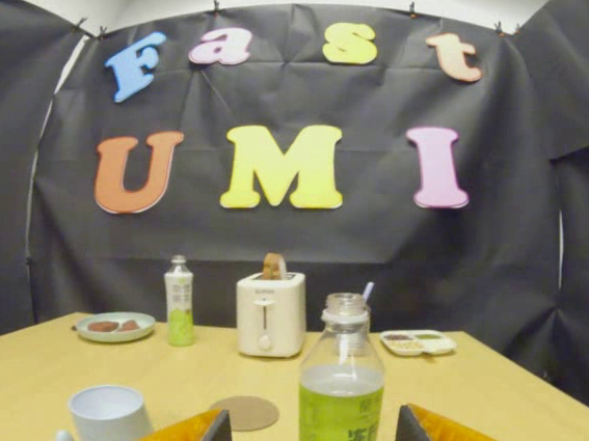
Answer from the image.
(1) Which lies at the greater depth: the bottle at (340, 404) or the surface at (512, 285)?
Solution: surface at (512, 285)
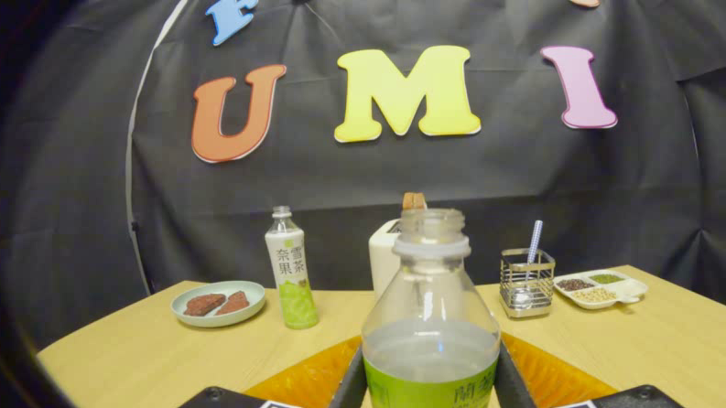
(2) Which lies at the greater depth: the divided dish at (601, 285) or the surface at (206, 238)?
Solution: surface at (206, 238)
